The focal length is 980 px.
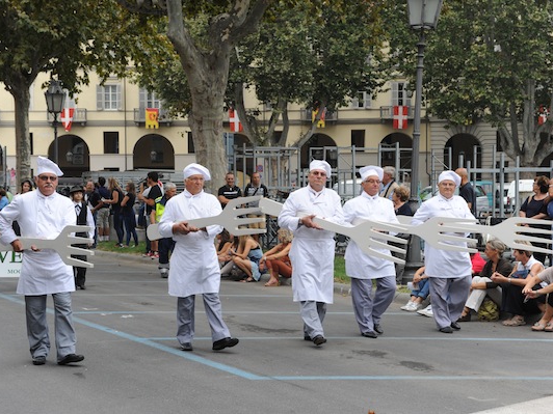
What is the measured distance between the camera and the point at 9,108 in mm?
65962

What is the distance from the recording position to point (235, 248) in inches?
706

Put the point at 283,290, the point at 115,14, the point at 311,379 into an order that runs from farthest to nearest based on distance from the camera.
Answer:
the point at 115,14, the point at 283,290, the point at 311,379

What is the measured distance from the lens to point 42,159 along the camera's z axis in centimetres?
938

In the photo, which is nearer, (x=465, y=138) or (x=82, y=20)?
(x=82, y=20)

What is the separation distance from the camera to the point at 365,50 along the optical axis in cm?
4620

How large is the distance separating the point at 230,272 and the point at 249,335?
21.6ft

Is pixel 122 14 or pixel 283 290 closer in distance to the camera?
pixel 283 290

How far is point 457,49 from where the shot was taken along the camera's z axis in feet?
153

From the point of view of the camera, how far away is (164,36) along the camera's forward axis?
29962mm

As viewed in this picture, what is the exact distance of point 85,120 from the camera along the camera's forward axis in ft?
217

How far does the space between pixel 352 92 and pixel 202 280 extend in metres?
40.4

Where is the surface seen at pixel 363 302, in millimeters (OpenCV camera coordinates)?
(970, 1068, 10971)

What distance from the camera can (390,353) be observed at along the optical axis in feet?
33.0

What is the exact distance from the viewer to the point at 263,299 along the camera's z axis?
14.9 metres

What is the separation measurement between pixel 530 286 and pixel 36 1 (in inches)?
631

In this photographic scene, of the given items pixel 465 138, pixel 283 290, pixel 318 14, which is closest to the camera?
pixel 283 290

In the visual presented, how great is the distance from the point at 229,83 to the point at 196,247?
127 feet

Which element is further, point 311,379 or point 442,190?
point 442,190

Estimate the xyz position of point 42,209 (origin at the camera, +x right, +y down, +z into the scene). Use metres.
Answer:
(-2.21, 0.02, 9.26)

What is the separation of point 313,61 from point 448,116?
24.8ft

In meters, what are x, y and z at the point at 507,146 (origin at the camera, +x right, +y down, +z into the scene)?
(12.40, -3.23, 52.68)

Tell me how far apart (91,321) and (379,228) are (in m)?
4.05
